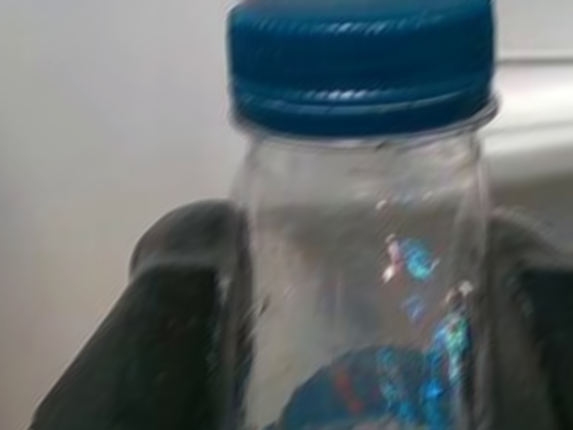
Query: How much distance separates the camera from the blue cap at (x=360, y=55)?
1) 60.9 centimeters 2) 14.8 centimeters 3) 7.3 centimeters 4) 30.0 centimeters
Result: 3
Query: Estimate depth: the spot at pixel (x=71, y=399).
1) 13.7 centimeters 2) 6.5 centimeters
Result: 2
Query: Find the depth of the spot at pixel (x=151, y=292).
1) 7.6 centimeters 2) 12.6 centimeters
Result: 1
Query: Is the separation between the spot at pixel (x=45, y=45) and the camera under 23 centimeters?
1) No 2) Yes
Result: 2
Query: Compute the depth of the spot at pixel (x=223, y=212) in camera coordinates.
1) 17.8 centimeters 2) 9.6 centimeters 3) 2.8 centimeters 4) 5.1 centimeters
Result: 2
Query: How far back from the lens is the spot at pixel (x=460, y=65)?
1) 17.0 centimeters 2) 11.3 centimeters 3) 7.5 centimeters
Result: 3
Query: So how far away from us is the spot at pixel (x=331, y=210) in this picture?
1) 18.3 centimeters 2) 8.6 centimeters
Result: 2
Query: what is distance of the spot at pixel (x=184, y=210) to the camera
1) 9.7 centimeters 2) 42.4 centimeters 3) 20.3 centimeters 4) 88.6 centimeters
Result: 1
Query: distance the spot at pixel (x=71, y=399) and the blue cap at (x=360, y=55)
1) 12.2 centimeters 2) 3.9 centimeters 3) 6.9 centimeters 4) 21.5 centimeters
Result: 2
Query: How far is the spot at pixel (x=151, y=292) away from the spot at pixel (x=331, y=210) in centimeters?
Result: 2.2 centimeters.
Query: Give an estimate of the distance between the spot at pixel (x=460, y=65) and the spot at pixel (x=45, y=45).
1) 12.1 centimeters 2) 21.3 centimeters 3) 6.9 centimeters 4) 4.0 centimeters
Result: 1
